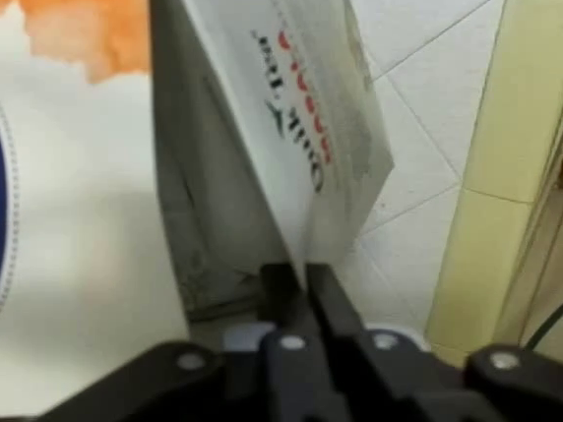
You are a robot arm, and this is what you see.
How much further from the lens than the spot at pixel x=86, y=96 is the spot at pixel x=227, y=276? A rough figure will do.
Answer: 3 centimeters
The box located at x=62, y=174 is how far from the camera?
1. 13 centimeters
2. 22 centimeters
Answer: 1
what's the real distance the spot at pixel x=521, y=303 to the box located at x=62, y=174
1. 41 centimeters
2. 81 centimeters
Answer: 2
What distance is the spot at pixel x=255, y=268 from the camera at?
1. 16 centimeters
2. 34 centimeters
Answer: 1
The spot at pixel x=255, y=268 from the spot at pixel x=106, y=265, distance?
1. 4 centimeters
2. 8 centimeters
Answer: 1
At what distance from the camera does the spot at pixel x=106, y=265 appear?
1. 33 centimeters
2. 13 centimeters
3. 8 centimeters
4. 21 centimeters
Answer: 2
